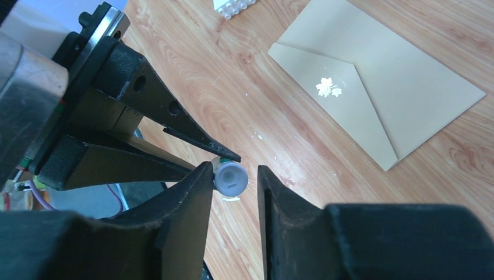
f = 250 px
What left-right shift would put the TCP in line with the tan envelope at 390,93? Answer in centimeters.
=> 16.3 right
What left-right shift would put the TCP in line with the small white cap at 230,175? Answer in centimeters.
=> 0.2 left
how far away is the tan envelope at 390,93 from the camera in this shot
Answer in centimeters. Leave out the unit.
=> 26.8
